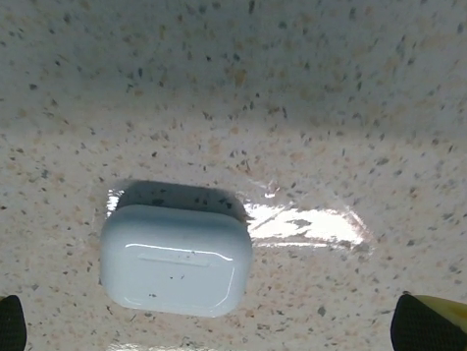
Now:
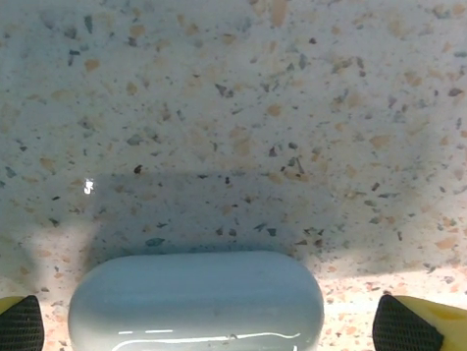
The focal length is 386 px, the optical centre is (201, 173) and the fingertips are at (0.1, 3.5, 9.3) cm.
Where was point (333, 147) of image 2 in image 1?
[267, 157]
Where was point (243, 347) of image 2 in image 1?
[199, 262]
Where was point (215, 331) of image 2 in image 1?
[183, 247]
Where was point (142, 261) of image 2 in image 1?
[148, 207]
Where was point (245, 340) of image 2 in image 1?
[200, 256]
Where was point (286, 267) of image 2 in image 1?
[232, 223]
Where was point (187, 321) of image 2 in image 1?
[168, 239]
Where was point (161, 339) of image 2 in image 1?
[152, 245]
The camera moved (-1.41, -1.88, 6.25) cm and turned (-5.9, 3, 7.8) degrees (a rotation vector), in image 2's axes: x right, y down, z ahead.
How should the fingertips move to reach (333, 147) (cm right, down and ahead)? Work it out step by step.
In image 1: (267, 157)
Lens distortion: small
Without the rotation = (267, 157) rotated by (5.9, -3, -7.8) degrees = (242, 110)
Parallax in x = 242 − 333 = -91 px
Pixels from centre = 242 − 201 = 41 px
Depth = (focal length × move right − pixels from centre × move ahead) / parallax = (386 × (-1.41) − 41 × 6.25) / (-91) = (-544.26 − 256.25) / (-91) = -800.51 / (-91) = 8.8 cm
Right of the camera = (x − centre x) × depth / focal length = (333 − 201) × 8.8 / 386 = 3.0 cm
Down from the camera = (y − centre y) × depth / focal length = (147 − 173) × 8.8 / 386 = -0.6 cm
From the fingertips = (right, down, depth) − fingertips = (3.0, -0.6, 8.8) − (0.1, 3.5, 9.3) = (2.9, -4.1, -0.5) cm
Would the fingertips close on that exact spot? no
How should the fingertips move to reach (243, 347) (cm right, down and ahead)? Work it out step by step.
In image 1: (199, 262)
Lens distortion: small
Without the rotation = (199, 262) rotated by (5.9, -3, -7.8) degrees = (188, 222)
Parallax in y = 222 − 347 = -125 px
Pixels from centre = 222 − 173 = 49 px
Depth = (focal length × move down − pixels from centre × move ahead) / parallax = (386 × (-1.88) − 49 × 6.25) / (-125) = (-725.68 − 306.25) / (-125) = -1031.93 / (-125) = 8.3 cm
Right of the camera = (x − centre x) × depth / focal length = (243 − 201) × 8.3 / 386 = 0.9 cm
Down from the camera = (y − centre y) × depth / focal length = (347 − 173) × 8.3 / 386 = 3.7 cm
From the fingertips = (right, down, depth) − fingertips = (0.9, 3.7, 8.3) − (0.1, 3.5, 9.3) = (0.8, 0.2, -1.0) cm
Would the fingertips close on that exact spot? yes
